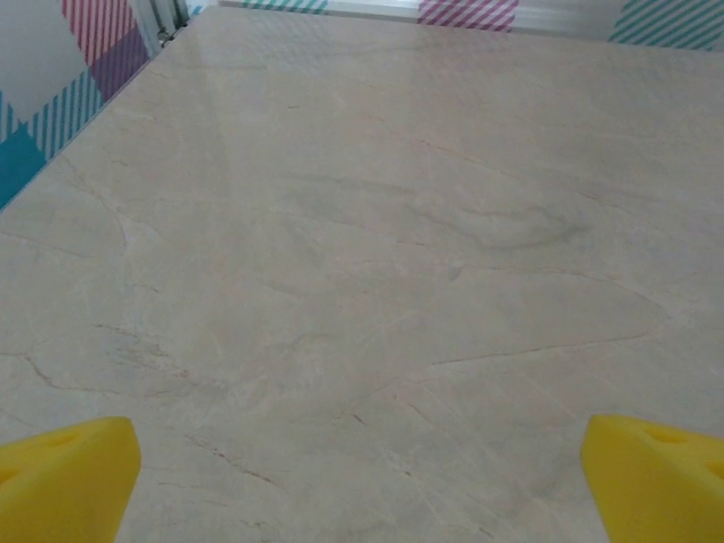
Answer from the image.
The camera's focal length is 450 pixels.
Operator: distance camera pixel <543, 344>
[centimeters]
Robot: Somewhere near 19.8 centimeters.
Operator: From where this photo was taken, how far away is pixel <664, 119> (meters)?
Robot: I'd estimate 0.308 meters.
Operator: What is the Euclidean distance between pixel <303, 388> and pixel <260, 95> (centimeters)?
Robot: My estimate is 23.2 centimeters.
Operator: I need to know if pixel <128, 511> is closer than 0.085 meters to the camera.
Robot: no
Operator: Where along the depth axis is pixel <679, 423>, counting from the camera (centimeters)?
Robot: Somewhere near 17.6 centimeters.
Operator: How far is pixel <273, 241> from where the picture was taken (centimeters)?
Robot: Estimated at 23.6 centimeters.
